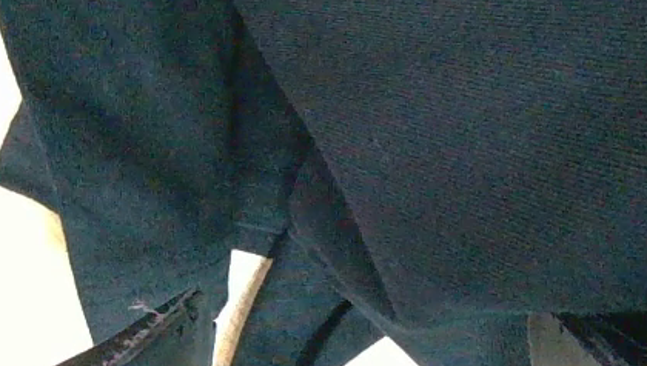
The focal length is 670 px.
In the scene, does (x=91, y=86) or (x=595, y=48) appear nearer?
(x=595, y=48)

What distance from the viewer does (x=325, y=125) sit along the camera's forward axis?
0.132 m

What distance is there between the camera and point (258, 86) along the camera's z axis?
21.2 centimetres

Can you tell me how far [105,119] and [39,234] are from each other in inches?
1.54

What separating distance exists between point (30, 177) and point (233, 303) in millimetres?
72

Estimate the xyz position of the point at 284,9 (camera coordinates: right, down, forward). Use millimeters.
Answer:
(-8, -37, 145)

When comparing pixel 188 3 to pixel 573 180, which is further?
pixel 188 3

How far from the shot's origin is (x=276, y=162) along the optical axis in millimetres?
215

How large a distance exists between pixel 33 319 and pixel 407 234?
0.392 feet

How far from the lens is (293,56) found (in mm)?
145

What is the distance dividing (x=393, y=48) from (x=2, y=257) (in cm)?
12.4

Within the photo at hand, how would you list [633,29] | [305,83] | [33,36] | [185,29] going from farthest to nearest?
[185,29] → [33,36] → [305,83] → [633,29]

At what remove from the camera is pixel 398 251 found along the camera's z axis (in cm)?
11.9

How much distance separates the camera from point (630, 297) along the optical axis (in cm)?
8.9

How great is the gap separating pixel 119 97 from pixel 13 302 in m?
0.062

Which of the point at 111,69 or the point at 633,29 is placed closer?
the point at 633,29

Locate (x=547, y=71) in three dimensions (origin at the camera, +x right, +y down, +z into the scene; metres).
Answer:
(0.032, -0.016, 0.094)

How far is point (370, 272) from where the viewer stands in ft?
0.441

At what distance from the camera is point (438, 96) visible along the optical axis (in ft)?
0.358

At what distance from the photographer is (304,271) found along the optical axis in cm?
21.6

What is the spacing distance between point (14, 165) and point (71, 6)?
0.141 ft

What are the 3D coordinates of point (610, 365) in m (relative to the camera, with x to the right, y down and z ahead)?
(0.044, 0.028, 0.097)

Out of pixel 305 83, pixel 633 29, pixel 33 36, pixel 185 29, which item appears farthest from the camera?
pixel 185 29
